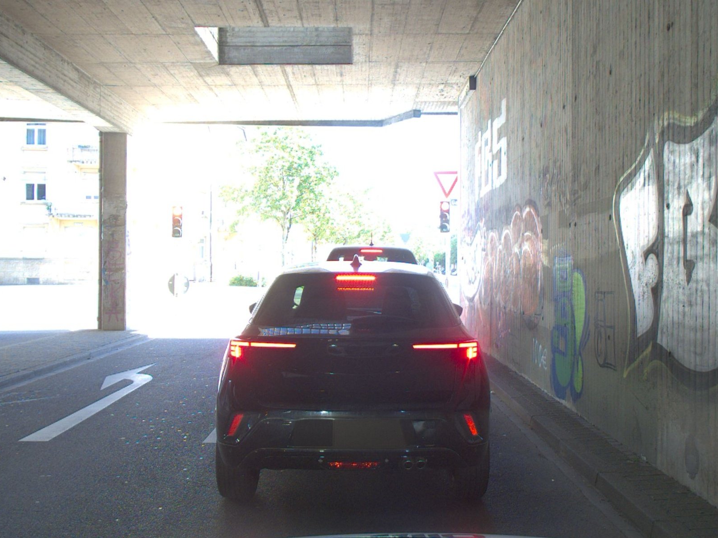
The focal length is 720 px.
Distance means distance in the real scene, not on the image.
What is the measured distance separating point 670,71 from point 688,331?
179cm

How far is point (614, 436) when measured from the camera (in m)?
6.13

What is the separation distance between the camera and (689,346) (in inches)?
189

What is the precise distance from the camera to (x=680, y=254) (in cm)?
493

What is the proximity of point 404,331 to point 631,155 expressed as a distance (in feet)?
9.28

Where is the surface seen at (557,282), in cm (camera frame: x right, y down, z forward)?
(223, 14, 806)

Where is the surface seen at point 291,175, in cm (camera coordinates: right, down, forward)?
(-509, -671, 5453)

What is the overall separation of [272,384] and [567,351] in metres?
4.30

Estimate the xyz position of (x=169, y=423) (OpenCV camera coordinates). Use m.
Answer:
(-1.82, 1.42, 7.08)

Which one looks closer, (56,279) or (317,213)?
(56,279)

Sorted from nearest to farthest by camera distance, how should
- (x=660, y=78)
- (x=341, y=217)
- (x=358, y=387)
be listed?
(x=358, y=387) < (x=660, y=78) < (x=341, y=217)

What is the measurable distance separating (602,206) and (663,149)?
54.4 inches

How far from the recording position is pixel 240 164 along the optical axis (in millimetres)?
57590

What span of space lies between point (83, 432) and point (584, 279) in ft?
16.2

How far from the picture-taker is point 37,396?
8.46 m

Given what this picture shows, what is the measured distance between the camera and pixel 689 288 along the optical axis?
483 centimetres

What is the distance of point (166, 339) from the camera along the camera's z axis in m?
14.8

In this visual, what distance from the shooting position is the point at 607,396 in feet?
20.9

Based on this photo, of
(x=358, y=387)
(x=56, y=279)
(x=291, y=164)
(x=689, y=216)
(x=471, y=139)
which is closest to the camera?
(x=358, y=387)

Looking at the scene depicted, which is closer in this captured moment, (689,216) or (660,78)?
(689,216)

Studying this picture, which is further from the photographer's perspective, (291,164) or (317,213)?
(317,213)

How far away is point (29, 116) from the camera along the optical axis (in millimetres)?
17168

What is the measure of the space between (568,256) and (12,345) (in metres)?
10.7
